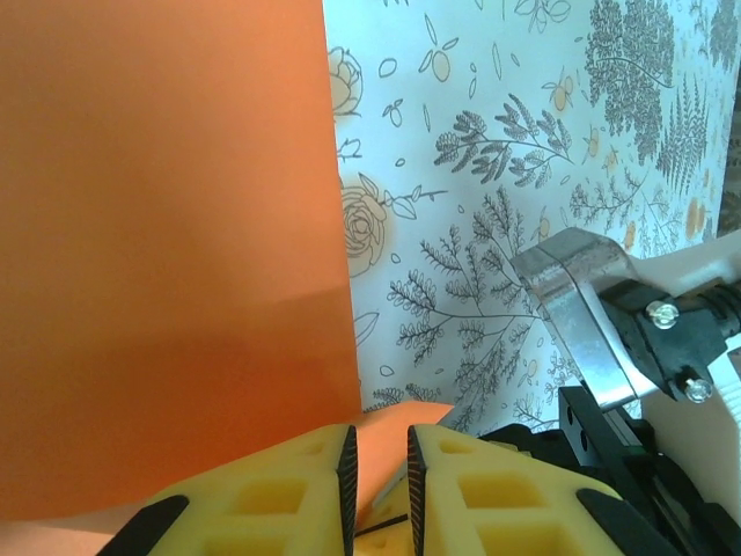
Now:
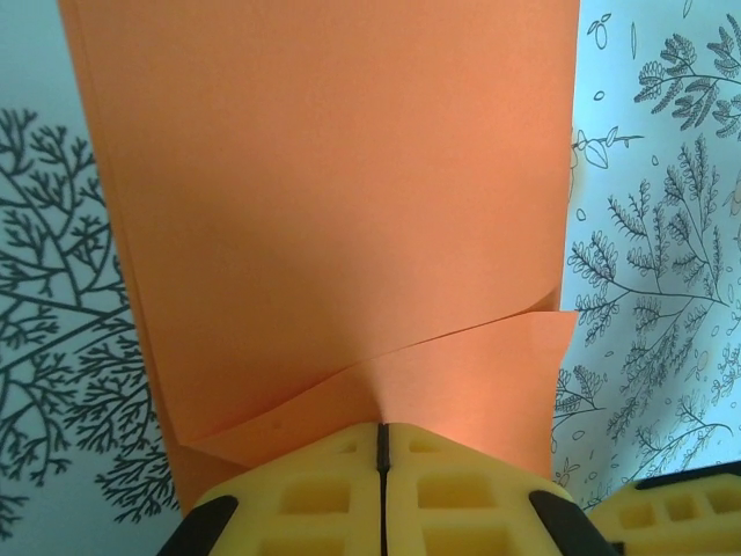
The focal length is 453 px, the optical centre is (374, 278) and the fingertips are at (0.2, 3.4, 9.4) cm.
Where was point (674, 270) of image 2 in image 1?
[493, 296]
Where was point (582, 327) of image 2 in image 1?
[409, 351]
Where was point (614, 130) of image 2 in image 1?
[418, 188]
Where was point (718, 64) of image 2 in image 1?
[507, 131]
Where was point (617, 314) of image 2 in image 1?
[442, 337]
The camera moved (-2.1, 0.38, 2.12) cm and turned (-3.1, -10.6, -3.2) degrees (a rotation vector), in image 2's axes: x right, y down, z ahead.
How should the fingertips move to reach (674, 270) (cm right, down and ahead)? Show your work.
Same point in image 1: (493, 296)
Lens distortion: small
Corrected for the turn = (493, 296) rotated by (3.1, 10.6, 3.2) degrees = (587, 281)
Disparity in x = 587 - 674 = -87 px
Pixels from centre = 587 - 374 = 213 px
Depth = (focal length * move right - pixels from centre * move ahead) / disparity = (453 * (-2.1) - 213 * 2.12) / (-87) = (-951.3 - 451.56) / (-87) = -1402.86 / (-87) = 16.1 cm
Right of the camera = (x - centre x) * depth / focal length = (674 - 374) * 16.1 / 453 = 10.7 cm
Down from the camera = (y - centre y) * depth / focal length = (270 - 278) * 16.1 / 453 = -0.3 cm
Offset = (right, down, depth) - fingertips = (10.7, -0.3, 16.1) - (0.2, 3.4, 9.4) = (10.5, -3.7, 6.7) cm
If I closed now, would that point be between the fingertips? no
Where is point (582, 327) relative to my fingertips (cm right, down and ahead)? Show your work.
Same point in image 1: (409, 351)
Lens distortion: small
Corrected for the turn = (409, 351) rotated by (3.1, 10.6, 3.2) degrees = (491, 332)
Disparity in x = 491 - 582 = -91 px
Pixels from centre = 491 - 374 = 117 px
Depth = (focal length * move right - pixels from centre * move ahead) / disparity = (453 * (-2.1) - 117 * 2.12) / (-91) = (-951.3 - 248.04) / (-91) = -1199.34 / (-91) = 13.2 cm
Right of the camera = (x - centre x) * depth / focal length = (582 - 374) * 13.2 / 453 = 6.1 cm
Down from the camera = (y - centre y) * depth / focal length = (327 - 278) * 13.2 / 453 = 1.4 cm
Offset = (right, down, depth) - fingertips = (6.1, 1.4, 13.2) - (0.2, 3.4, 9.4) = (5.9, -2.0, 3.8) cm
If I closed now, would that point be between the fingertips? no
